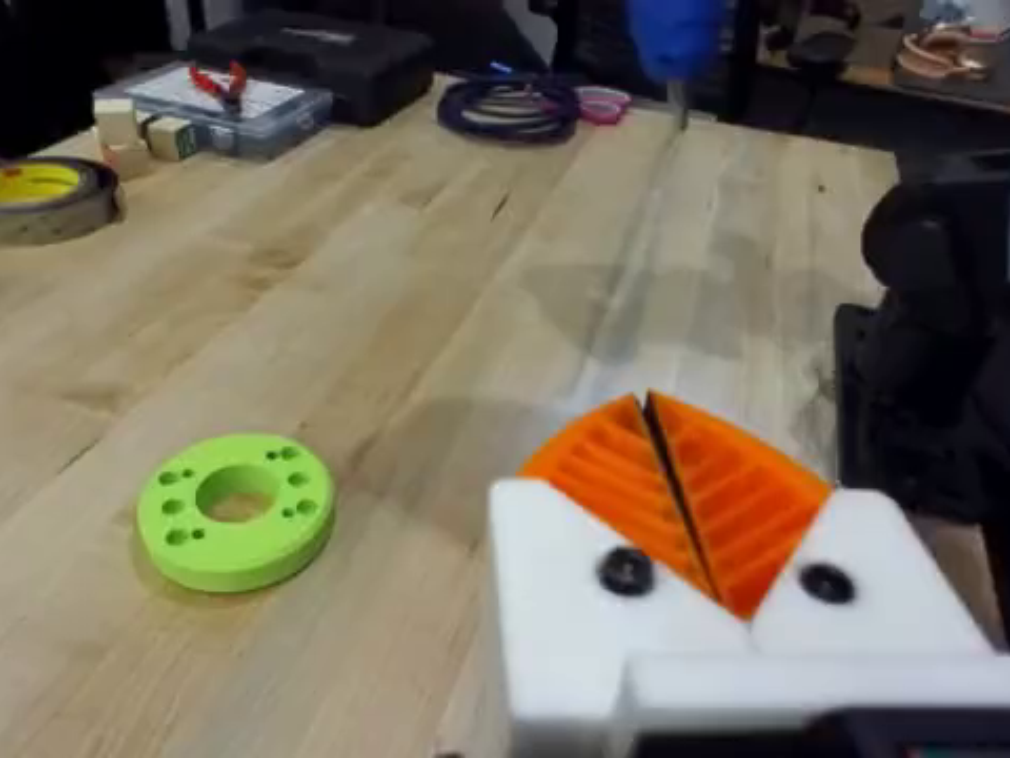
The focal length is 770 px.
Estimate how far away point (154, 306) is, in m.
0.515
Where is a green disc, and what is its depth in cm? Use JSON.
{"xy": [224, 556], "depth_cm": 32.9}
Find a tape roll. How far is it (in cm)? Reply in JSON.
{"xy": [36, 201], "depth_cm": 59.9}
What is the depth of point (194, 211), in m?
0.628
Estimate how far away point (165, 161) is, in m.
0.705
